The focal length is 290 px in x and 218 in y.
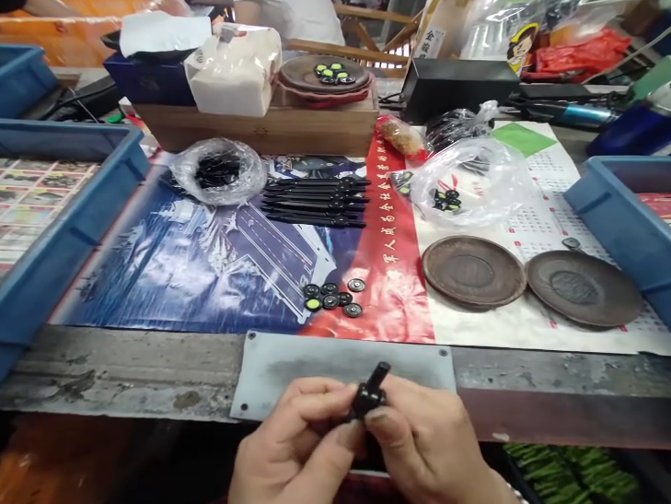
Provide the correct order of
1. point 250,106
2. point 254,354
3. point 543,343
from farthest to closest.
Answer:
1. point 250,106
2. point 543,343
3. point 254,354

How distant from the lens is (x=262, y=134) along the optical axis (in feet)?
1.396

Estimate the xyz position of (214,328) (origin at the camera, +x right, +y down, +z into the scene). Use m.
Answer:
(-0.127, 0.105, 0.298)

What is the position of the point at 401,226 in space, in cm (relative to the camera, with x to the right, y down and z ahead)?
(8.8, -4.6, 39.8)

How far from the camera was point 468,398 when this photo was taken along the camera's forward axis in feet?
0.915

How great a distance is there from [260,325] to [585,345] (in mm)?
337

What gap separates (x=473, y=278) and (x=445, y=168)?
0.176 m

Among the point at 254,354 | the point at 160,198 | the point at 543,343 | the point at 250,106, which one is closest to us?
the point at 254,354

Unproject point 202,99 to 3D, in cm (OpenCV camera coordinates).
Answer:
(-16.7, -25.3, 35.0)

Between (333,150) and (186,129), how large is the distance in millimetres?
231

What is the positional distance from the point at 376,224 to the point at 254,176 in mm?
189

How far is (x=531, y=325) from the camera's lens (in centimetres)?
32.6

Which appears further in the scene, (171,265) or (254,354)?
(171,265)

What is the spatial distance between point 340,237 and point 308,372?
0.207 metres

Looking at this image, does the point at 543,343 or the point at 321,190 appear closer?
the point at 543,343

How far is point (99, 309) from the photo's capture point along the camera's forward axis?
301 millimetres

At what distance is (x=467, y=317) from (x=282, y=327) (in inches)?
7.84

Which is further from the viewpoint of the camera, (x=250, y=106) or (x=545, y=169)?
(x=545, y=169)

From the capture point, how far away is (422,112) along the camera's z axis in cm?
52.9

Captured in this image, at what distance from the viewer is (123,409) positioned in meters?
0.252

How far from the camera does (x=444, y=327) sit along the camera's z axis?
0.316 m

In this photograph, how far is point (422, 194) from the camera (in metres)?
0.355

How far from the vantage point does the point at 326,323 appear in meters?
0.308
